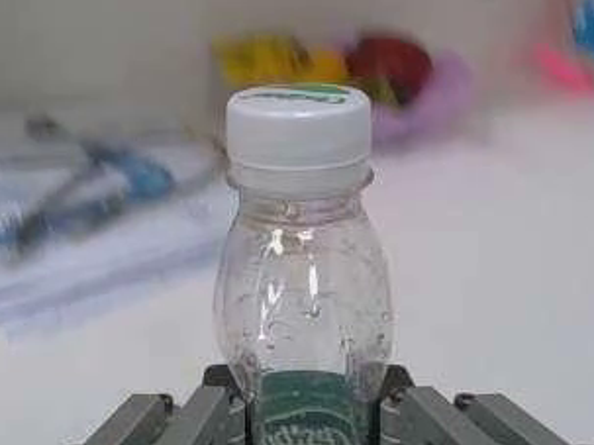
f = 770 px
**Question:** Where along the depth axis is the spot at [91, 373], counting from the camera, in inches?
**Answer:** roughly 15.2in

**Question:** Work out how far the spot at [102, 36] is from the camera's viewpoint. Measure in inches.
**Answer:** roughly 27.9in

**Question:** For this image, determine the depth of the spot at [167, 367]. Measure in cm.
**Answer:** roughly 38.8cm

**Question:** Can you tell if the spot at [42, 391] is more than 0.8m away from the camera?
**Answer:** no

